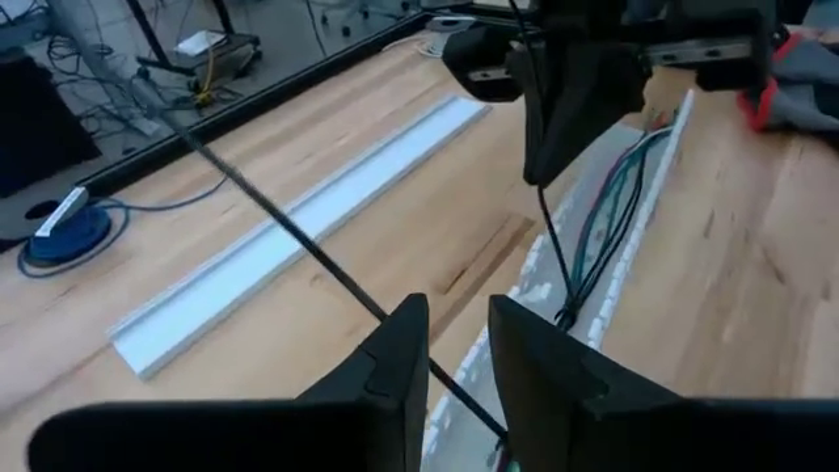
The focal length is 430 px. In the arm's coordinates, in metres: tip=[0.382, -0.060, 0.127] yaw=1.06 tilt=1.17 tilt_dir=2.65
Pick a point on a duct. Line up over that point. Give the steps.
Duct: at (536, 282)
Where the gripper would land: below the image
Offset right in the image ≈ 0.060 m
Offset up in the image ≈ 0.123 m
Image right, in the arm's axes = (cos(yaw), sin(yaw)) = (cos(1.06), sin(1.06)) = (0.489, 0.872)
Image up, in the arm's axes = (-sin(yaw), cos(yaw)) = (-0.872, 0.489)
Move = offset right · image right + offset up · image up = 0.060 · (0.489, 0.872) + 0.123 · (-0.872, 0.489) = (-0.078, 0.112) m
Target = tip + move = (0.382, -0.060) + (-0.078, 0.112) = (0.304, 0.052) m
Distance to move = √((-0.078)² + 0.112²) = 0.136 m
Lined up before moving (within 0.02 m)? 0.136 ≥ 0.02, so no
